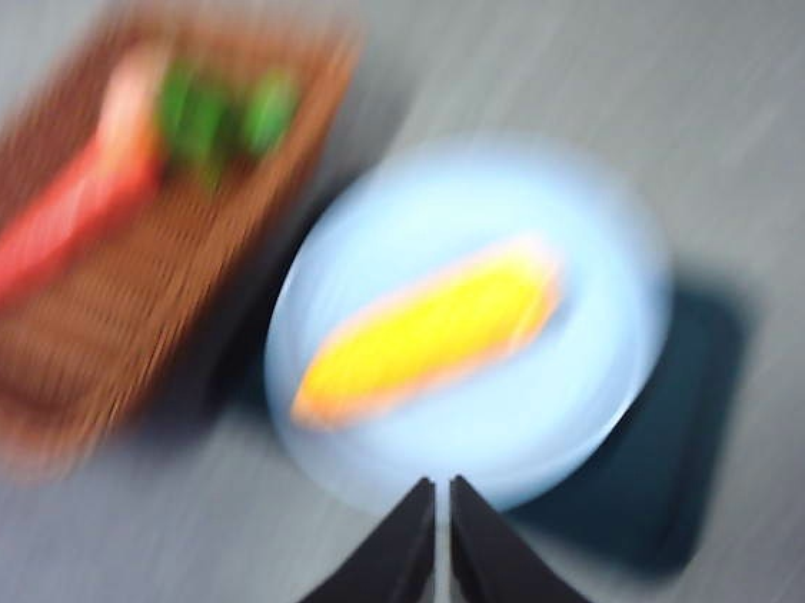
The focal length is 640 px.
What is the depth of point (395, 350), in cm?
31.2
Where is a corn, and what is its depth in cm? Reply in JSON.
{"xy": [438, 329], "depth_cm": 31.2}
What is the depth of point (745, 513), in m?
0.296
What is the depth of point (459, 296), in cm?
31.4
